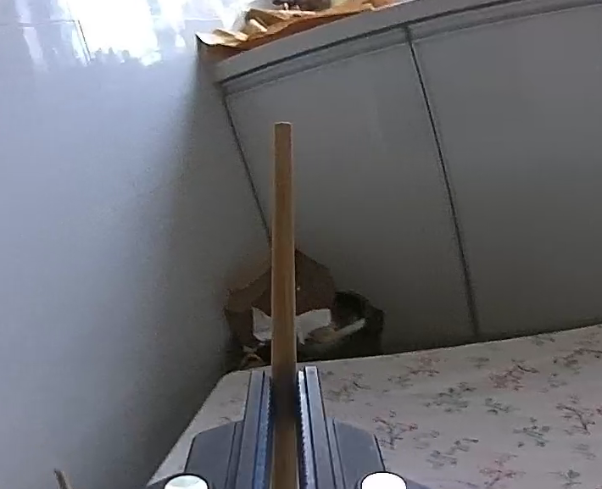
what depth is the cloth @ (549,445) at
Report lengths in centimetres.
~43.0 cm
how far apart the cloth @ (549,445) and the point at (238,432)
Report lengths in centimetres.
~44.5 cm
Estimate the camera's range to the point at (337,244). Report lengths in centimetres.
~108.8 cm
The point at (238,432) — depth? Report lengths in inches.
~3.7 in
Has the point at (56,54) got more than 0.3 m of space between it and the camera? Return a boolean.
True
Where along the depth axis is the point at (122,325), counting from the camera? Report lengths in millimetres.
~706 mm
